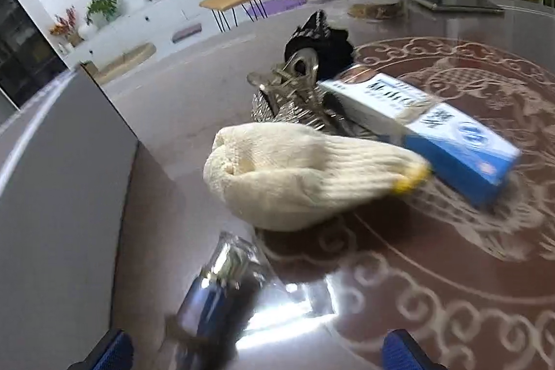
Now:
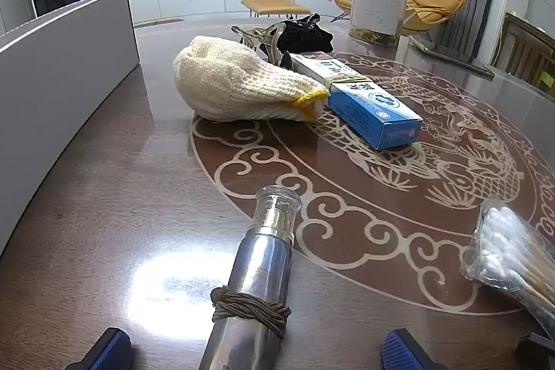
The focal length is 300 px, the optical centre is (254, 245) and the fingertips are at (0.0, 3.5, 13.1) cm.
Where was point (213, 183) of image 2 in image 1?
[328, 335]
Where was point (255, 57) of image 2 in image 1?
[319, 139]
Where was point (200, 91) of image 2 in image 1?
[265, 217]
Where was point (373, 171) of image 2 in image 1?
[488, 245]
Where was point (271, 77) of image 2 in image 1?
[351, 163]
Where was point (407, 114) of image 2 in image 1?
[505, 151]
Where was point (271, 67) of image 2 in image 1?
[342, 143]
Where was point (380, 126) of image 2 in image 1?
[484, 184]
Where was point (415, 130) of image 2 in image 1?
[512, 164]
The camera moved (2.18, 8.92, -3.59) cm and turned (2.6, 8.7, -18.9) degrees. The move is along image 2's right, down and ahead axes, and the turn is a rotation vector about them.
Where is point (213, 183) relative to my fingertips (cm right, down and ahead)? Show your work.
Same point in image 1: (328, 335)
Lens distortion: small
With the camera's turn undone = (328, 335) rotated by (-2.6, -8.7, 18.9) degrees = (248, 360)
Disparity in y = 360 - 183 = 177 px
Pixels from centre = 360 - 245 = 115 px
Depth = (focal length * move down - pixels from centre * move ahead) / disparity = (300 * 8.92 - 115 * (-3.59)) / 177 = (2676 - (-412.85)) / 177 = 3088.85 / 177 = 17.5 cm
Right of the camera = (x - centre x) * depth / focal length = (213 - 254) * 17.5 / 300 = -2.4 cm
Down from the camera = (y - centre y) * depth / focal length = (183 - 245) * 17.5 / 300 = -3.6 cm
Offset = (right, down, depth) - fingertips = (-2.4, -3.6, 17.5) - (0.0, 3.5, 13.1) = (-2.4, -7.1, 4.4) cm
Between the fingers? no
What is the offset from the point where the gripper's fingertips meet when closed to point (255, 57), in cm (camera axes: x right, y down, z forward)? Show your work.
Same point in image 1: (319, 139)
Lens distortion: too large to triangulate
Depth by eye ~ 16.5 cm
Right of the camera ~ 0.1 cm
Down from the camera ~ -12.0 cm
Offset = (right, down, depth) - fingertips = (0.1, -12.0, 16.5) - (0.0, 3.5, 13.1) = (0.1, -15.5, 3.4) cm
Between the fingers? no
